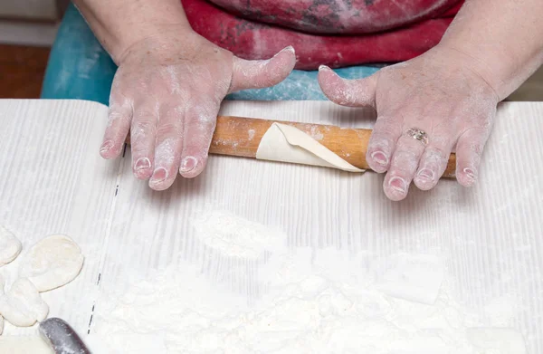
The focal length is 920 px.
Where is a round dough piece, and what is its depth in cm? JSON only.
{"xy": [52, 263], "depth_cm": 99.3}
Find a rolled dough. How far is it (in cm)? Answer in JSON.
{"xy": [298, 148], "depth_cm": 107.9}
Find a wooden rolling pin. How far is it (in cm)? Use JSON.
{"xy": [325, 135], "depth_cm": 107.4}
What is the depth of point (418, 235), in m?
1.025
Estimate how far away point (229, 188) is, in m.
1.081
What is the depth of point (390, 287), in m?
0.974
